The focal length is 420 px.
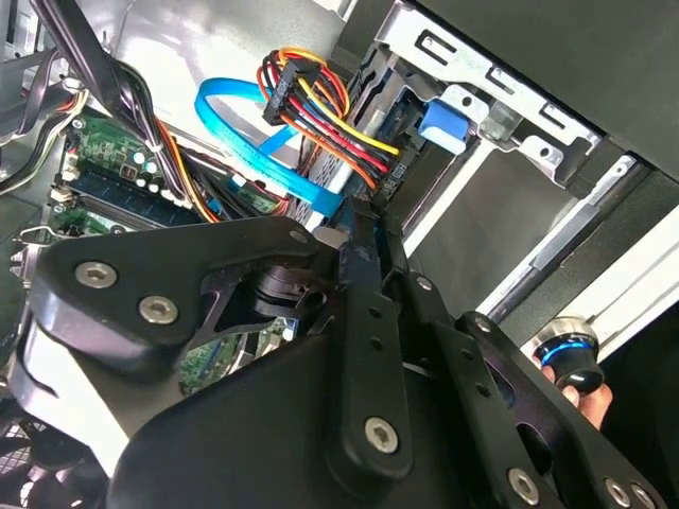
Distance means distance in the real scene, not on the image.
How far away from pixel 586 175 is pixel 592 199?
0.039 ft

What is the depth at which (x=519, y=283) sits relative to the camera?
6.72 inches

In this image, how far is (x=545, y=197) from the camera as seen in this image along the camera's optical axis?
0.608ft

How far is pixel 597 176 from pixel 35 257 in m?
0.356

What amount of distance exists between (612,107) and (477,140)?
4.2 centimetres

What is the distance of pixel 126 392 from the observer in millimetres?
64

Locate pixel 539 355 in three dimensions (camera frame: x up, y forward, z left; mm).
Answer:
(-101, 408, -197)

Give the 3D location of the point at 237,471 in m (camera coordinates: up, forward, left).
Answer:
(-0.030, 0.056, 0.014)

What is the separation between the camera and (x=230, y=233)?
0.320 feet

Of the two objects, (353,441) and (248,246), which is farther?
(248,246)

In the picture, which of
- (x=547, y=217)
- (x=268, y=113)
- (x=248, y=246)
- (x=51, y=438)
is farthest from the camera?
(x=51, y=438)

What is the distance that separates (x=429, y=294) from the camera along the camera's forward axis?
12.2cm

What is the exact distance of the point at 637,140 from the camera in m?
0.133

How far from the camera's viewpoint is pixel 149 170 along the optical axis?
29.1cm

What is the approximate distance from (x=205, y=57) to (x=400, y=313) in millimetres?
237

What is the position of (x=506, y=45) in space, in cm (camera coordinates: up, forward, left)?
(5.8, 11.7, -4.7)

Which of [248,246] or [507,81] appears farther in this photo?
[507,81]

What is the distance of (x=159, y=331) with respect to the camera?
66 mm

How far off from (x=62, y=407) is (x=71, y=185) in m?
0.256

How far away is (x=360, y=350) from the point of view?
77 mm

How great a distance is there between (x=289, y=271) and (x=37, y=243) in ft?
0.921

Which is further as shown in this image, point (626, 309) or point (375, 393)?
point (626, 309)

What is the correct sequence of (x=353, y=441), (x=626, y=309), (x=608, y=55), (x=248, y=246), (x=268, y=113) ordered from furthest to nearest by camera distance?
(x=626, y=309)
(x=268, y=113)
(x=608, y=55)
(x=248, y=246)
(x=353, y=441)
